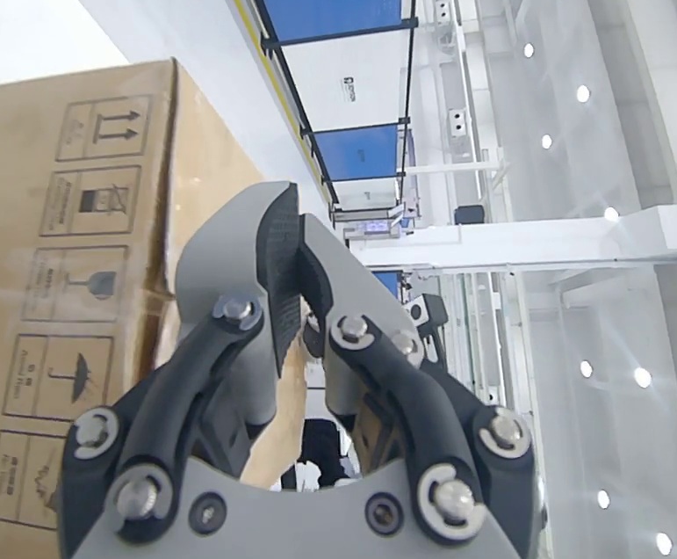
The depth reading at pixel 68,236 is 0.18 m.
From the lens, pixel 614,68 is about 7.78 m away.
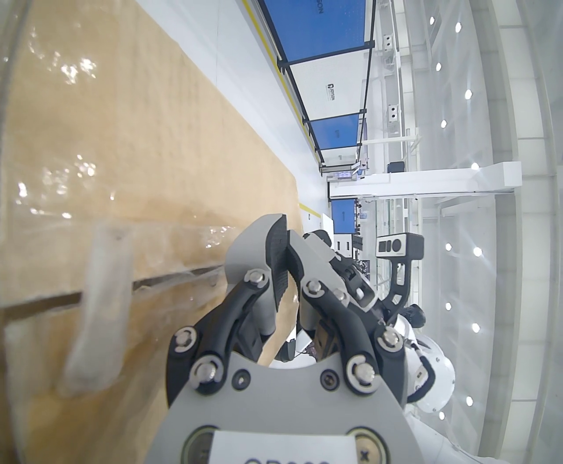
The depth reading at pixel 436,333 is 8.26 m.
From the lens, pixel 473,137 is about 6.74 m away.
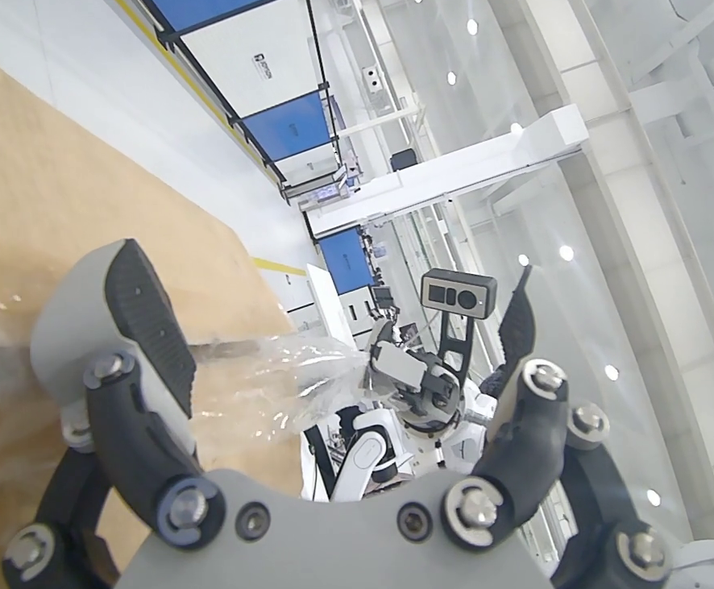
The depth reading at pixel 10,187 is 0.11 m.
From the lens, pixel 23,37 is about 1.12 m away.
